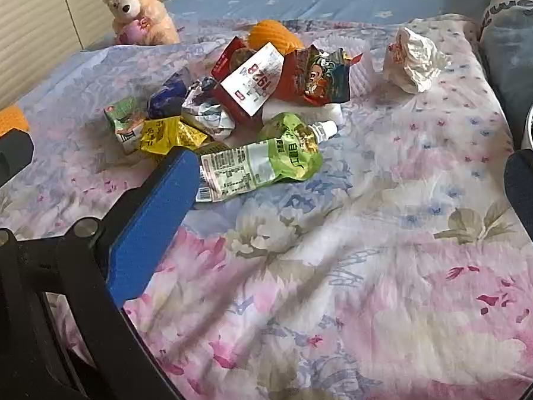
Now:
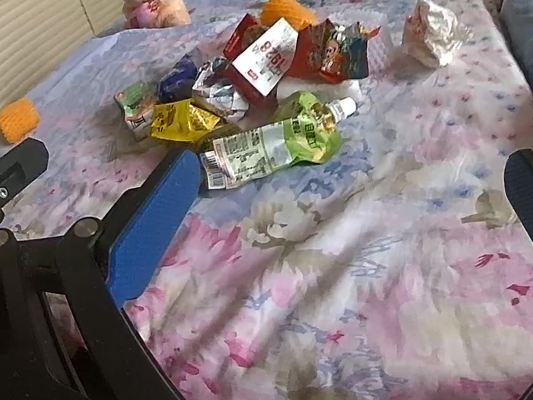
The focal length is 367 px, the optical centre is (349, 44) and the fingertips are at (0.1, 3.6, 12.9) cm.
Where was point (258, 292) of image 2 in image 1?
[241, 299]
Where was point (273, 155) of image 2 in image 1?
[258, 171]
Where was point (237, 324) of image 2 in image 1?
[221, 327]
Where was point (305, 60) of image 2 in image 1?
[290, 83]
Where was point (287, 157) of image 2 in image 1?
[271, 174]
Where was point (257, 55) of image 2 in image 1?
[244, 77]
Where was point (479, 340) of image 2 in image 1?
[450, 347]
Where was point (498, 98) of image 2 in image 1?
[474, 124]
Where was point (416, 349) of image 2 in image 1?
[390, 354]
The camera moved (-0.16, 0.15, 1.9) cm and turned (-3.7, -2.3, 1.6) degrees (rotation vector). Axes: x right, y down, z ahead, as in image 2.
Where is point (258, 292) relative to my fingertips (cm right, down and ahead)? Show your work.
In image 1: (241, 299)
Lens distortion: too large to triangulate
Depth ≈ 18.7 cm
Right of the camera ≈ -5.7 cm
Down from the camera ≈ 15.6 cm
Offset = (right, down, depth) − fingertips = (-5.7, 15.6, 18.7) − (0.1, 3.6, 12.9) = (-5.8, 12.0, 5.8) cm
Is that point where the fingertips would close? no
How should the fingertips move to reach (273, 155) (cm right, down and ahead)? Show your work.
In image 1: (258, 171)
Lens distortion: small
With the camera's turn undone = (258, 171) rotated by (3.7, 2.3, -1.6) degrees = (278, 146)
Parallax in y = 146 − 155 = -9 px, too small to triangulate
Depth ≈ 29.4 cm
Right of the camera ≈ -6.4 cm
Down from the camera ≈ 9.3 cm
Offset = (right, down, depth) − fingertips = (-6.4, 9.3, 29.4) − (0.1, 3.6, 12.9) = (-6.5, 5.7, 16.5) cm
Is that point where the fingertips would close? no
